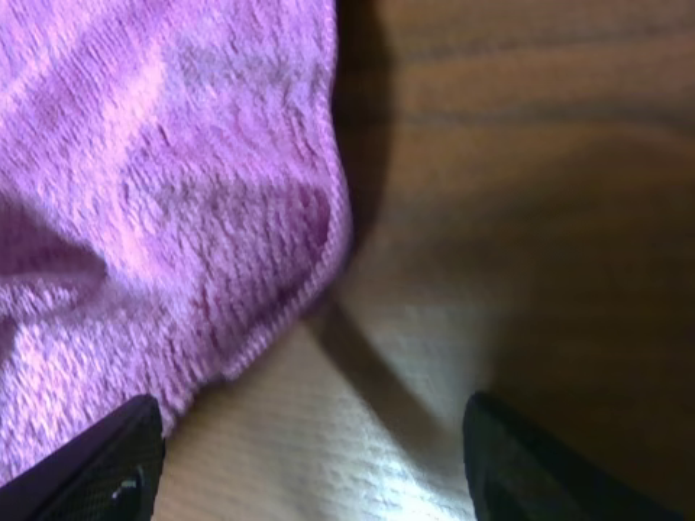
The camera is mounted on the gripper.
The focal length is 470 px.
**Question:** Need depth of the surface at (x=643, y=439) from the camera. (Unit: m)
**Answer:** around 0.085 metres

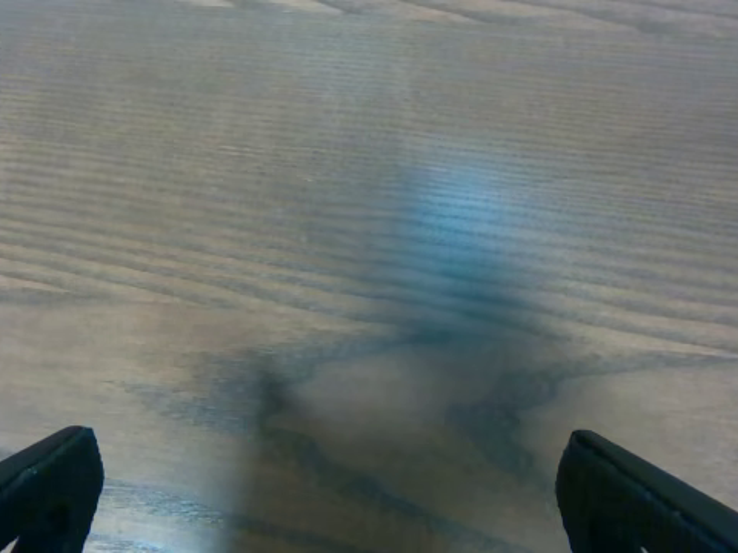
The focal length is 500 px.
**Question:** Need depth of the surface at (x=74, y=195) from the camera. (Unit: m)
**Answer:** around 0.218 metres

